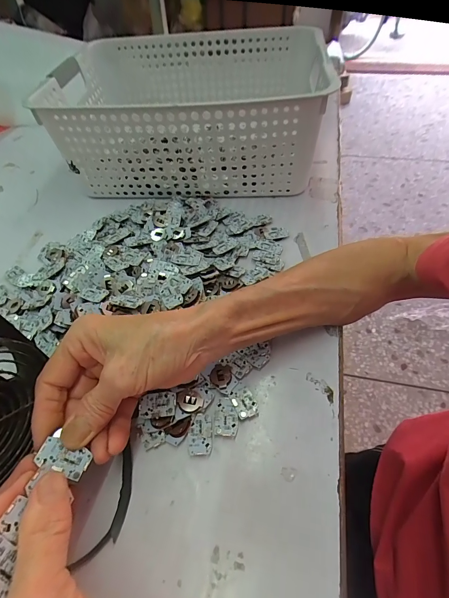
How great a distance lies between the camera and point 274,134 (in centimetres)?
33.6

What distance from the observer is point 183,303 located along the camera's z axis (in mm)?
285

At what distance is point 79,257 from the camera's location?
13.71 inches

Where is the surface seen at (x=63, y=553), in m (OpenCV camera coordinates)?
(-0.076, 0.120, 0.145)

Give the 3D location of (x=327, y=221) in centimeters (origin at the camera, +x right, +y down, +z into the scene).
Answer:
(12.7, -9.5, 37.7)

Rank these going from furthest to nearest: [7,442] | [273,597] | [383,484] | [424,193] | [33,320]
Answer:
[424,193], [383,484], [33,320], [7,442], [273,597]

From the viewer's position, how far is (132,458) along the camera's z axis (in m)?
0.23

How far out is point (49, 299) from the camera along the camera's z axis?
0.31 m

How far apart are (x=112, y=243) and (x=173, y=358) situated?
0.683ft

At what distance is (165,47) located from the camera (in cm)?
50.0

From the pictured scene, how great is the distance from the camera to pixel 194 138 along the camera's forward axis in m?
0.34

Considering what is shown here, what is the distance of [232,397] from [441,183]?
2115mm

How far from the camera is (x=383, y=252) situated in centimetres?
26.8

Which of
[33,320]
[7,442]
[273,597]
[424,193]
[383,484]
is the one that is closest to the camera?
[273,597]

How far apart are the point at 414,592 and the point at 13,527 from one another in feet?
1.08

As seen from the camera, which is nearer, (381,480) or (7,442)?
(7,442)

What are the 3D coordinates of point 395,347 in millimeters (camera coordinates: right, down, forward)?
(632, 181, 1142)

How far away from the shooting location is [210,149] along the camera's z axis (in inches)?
13.92

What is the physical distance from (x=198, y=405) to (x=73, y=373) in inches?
3.63

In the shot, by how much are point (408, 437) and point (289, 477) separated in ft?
0.73

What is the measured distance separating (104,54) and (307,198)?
400 mm

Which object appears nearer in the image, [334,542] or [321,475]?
[334,542]
